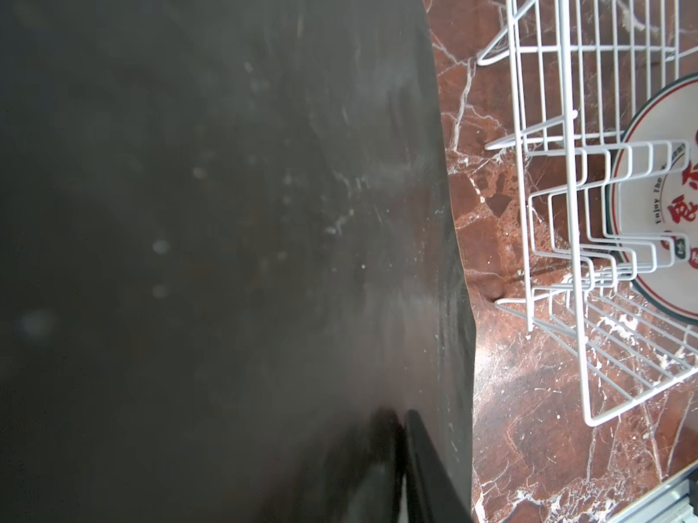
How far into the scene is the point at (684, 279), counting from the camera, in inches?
9.9 inches

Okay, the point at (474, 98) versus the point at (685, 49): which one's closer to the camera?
the point at (474, 98)

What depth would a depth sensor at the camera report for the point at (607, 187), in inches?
12.4 inches

